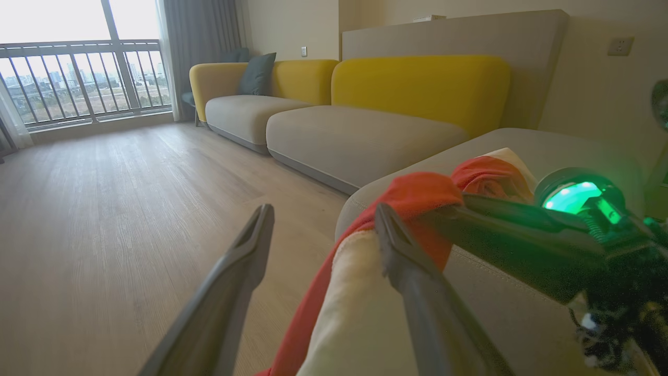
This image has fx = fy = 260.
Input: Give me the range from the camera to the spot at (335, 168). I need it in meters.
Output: 1.292 meters, roughly.
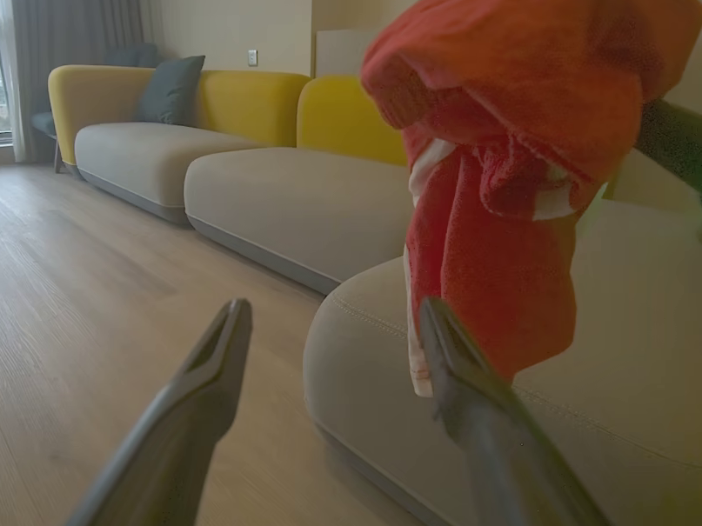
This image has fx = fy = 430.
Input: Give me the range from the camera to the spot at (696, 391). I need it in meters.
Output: 0.443 meters, roughly.
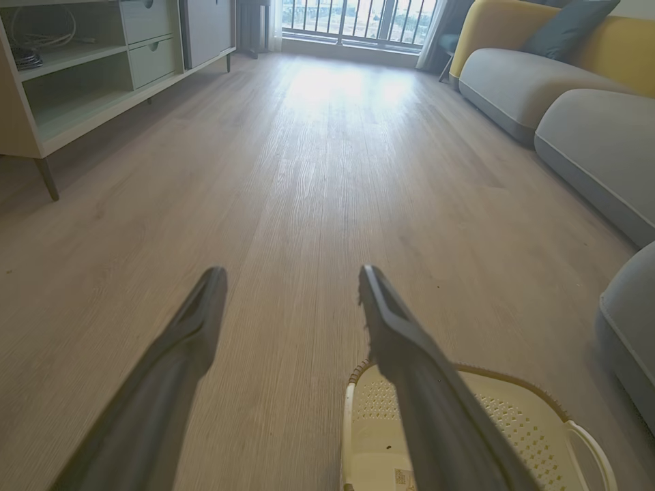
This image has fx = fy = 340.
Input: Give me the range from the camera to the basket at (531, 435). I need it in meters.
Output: 0.484 meters, roughly.
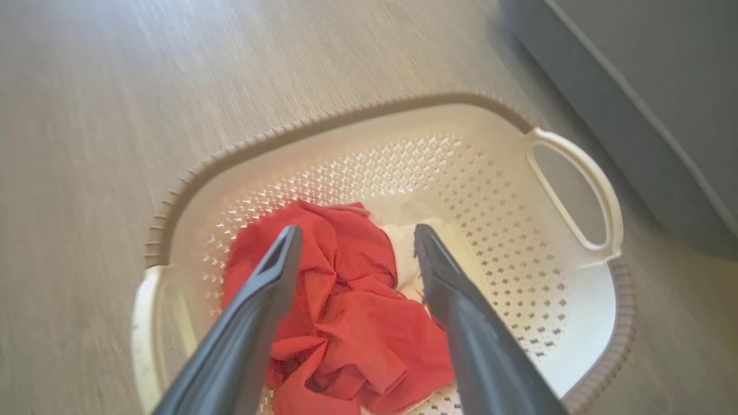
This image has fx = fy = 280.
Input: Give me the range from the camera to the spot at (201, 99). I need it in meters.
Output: 0.366 meters, roughly.
